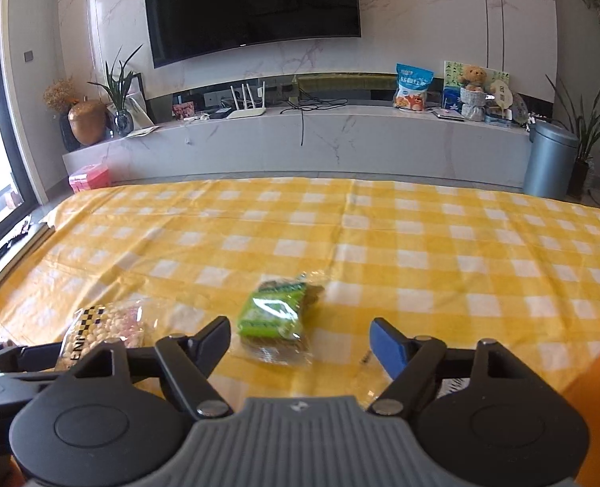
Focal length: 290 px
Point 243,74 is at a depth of 1.47 meters.
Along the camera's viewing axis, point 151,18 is 1.21 meters out.
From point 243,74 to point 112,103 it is 0.99 meters.
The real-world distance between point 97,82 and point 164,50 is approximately 0.68 meters.
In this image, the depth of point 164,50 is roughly 1.34 meters.
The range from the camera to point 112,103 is 1.60 meters.
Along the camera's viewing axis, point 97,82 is 1.54 meters out.
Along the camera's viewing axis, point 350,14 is 1.10 meters out.
